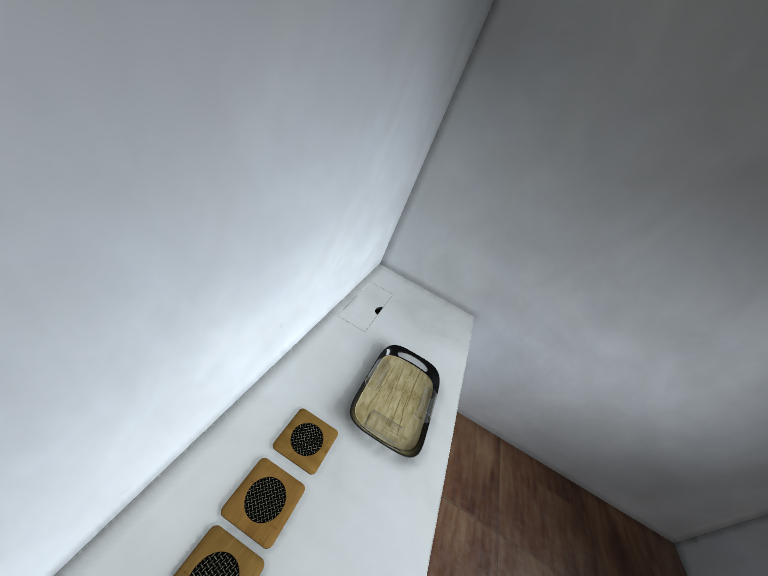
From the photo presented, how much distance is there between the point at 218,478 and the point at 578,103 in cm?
172.7

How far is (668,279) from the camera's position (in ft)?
4.209

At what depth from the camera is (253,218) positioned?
1.616ft

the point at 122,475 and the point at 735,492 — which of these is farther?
the point at 735,492

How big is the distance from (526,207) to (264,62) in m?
1.303

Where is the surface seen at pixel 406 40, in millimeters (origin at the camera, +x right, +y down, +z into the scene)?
(51, -564, 654)

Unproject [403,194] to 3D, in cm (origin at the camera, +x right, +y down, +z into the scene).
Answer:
(9.5, -45.8, 140.6)

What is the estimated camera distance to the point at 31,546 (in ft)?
1.382

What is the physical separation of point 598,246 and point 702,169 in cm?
41.4

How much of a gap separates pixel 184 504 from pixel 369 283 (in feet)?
3.670

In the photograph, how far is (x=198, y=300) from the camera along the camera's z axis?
1.554ft

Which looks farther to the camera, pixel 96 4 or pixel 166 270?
pixel 166 270

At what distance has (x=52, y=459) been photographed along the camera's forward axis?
0.377m

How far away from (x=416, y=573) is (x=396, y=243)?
1.373 metres

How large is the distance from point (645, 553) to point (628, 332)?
148.7cm

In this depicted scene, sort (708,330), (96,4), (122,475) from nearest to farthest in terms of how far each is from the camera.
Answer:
(96,4) → (122,475) → (708,330)

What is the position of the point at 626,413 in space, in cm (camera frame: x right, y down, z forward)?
(137.0, 70.9, 162.2)

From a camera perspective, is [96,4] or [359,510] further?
[359,510]

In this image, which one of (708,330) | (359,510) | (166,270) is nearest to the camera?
(166,270)

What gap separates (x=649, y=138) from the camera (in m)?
1.111

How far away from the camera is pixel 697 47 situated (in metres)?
0.975

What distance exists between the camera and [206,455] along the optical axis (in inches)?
27.95

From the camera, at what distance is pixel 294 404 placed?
891 mm
